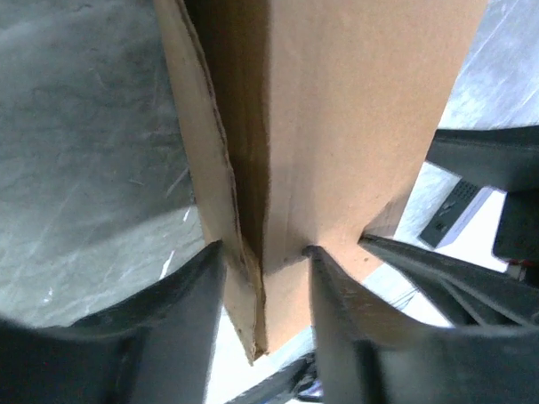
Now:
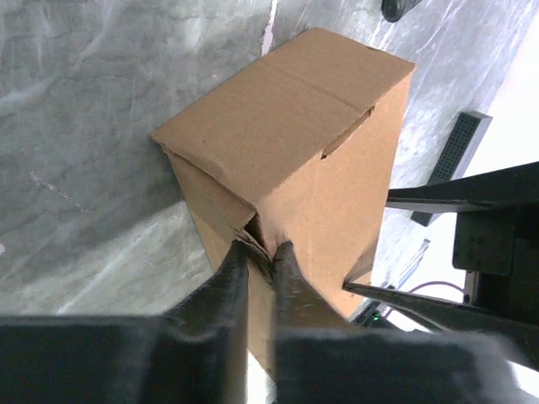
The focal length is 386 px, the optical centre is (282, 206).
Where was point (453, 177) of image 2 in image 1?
[473, 201]
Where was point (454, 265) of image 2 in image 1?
[495, 254]
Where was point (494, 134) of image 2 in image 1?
hidden
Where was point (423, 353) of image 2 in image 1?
on the gripper
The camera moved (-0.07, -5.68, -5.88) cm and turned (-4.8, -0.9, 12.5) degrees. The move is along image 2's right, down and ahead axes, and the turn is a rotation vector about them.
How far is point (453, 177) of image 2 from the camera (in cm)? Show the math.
Same point in image 1: (473, 201)
Lens distortion: small
Without the rotation = (473, 201) rotated by (4.8, 0.9, -12.5) degrees = (473, 126)
Disparity in y = 126 - 177 = -51 px
Pixels from centre = 126 - 206 = -80 px
Depth = (focal length * move down - pixels from centre * move ahead) / disparity = (386 * (-5.68) - (-80) * (-5.88)) / (-51) = (-2192.48 - 470.4) / (-51) = -2662.88 / (-51) = 52.2 cm
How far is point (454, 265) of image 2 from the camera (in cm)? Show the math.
Same point in image 1: (495, 254)
Lens distortion: small
Without the rotation = (495, 254) rotated by (4.8, 0.9, -12.5) degrees = (504, 174)
Disparity in y = 174 - 265 = -91 px
Pixels from centre = 174 - 206 = -32 px
Depth = (focal length * move down - pixels from centre * move ahead) / disparity = (386 * (-5.68) - (-32) * (-5.88)) / (-91) = (-2192.48 - 188.16) / (-91) = -2380.64 / (-91) = 26.2 cm
